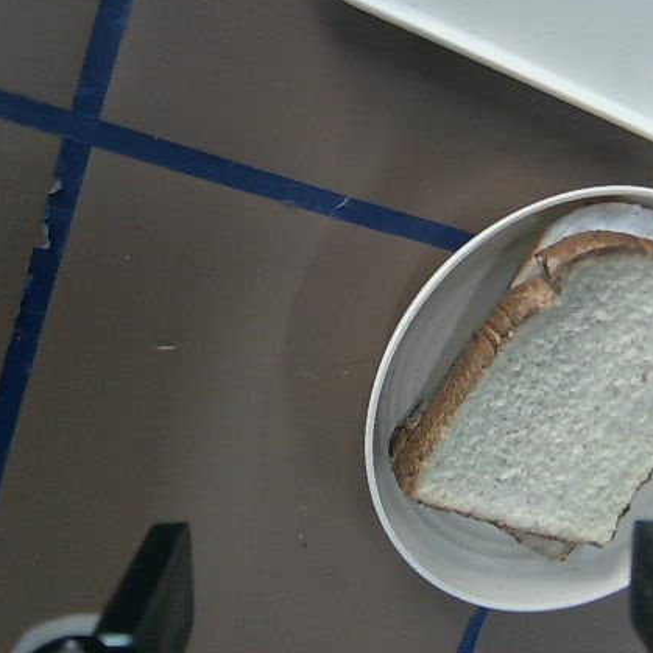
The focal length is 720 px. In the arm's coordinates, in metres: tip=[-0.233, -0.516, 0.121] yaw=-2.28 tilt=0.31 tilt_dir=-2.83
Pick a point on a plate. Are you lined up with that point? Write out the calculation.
Plate: at (460, 552)
Where the gripper would land: (286, 329)
Gap right in the image ≈ 0.074 m
Gap up in the image ≈ -0.113 m
Image right, in the arm's axes = (cos(yaw), sin(yaw)) = (cos(-2.28), sin(-2.28)) = (-0.651, -0.759)
Image up, in the arm's axes = (-sin(yaw), cos(yaw)) = (0.759, -0.651)
Move = gap right * image right + gap up * image up = 0.074 * (-0.651, -0.759) + (-0.113) * (0.759, -0.651) = (-0.134, 0.017) m
Target = tip + move = (-0.233, -0.516) + (-0.134, 0.017) = (-0.367, -0.499) m
Length of the move = sqrt((-0.134)^2 + 0.017^2) = 0.135 m
Lined up (within 0.02 m)? 0.135 >= 0.02, so no
